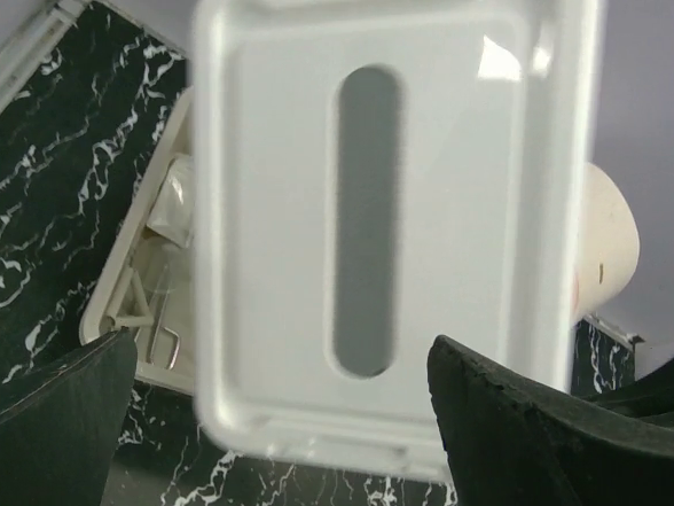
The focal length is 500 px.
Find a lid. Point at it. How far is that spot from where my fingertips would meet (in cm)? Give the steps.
Where the fingertips would meet: at (277, 339), depth ≈ 14.9 cm
Lid: at (393, 111), depth ≈ 25.8 cm
Ahead = object depth - fingertip depth = 25.8 - 14.9 = 10.9 cm
Right of the fingertips ≈ 5.9 cm
Down from the fingertips ≈ -10.6 cm
Total distance = √(ahead² + right² + down²) = √(10.9² + 5.9² + (-10.6)²) = 16.3 cm
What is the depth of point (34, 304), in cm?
50.0
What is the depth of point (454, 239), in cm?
25.4
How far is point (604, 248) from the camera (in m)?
0.546
